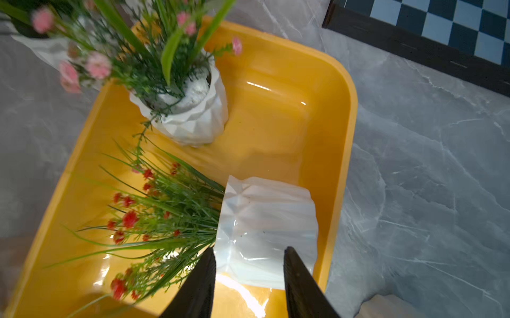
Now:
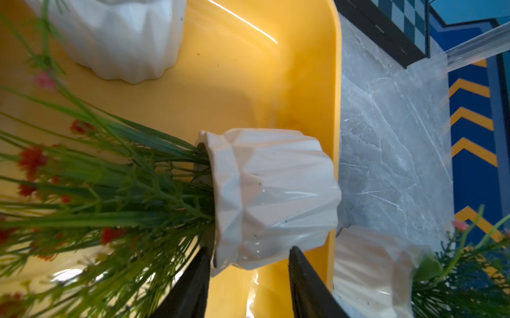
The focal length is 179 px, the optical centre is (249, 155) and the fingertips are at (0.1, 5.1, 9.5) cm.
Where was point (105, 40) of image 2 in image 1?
[177, 136]
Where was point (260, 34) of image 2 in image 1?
[291, 101]
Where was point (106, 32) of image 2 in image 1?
[177, 134]
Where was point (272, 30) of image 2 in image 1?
[301, 96]
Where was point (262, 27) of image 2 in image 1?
[293, 95]
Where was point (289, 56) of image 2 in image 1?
[314, 117]
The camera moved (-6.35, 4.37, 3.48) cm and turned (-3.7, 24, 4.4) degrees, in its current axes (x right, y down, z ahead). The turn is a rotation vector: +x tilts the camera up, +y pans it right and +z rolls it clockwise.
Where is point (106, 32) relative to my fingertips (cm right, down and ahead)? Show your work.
In image 1: (177, 134)
Lens distortion: small
With the camera's turn undone = (177, 134) rotated by (3.7, -24, -4.4) degrees = (60, 124)
Parallax in y = 124 - 32 = 92 px
Pixels from centre = 124 - 155 = -31 px
Depth = (focal length * move down - pixels from centre * move ahead) / parallax = (179 * 4.37 - (-31) * 3.48) / 92 = (782.23 - (-107.88)) / 92 = 890.11 / 92 = 9.7 cm
Right of the camera: about -7.7 cm
Down from the camera: about -6.2 cm
From the fingertips = (right, down, depth) - fingertips = (-7.7, -6.2, 9.7) - (0.1, 5.1, 9.5) = (-7.8, -11.3, 0.2) cm
Would the fingertips close on that exact spot? no
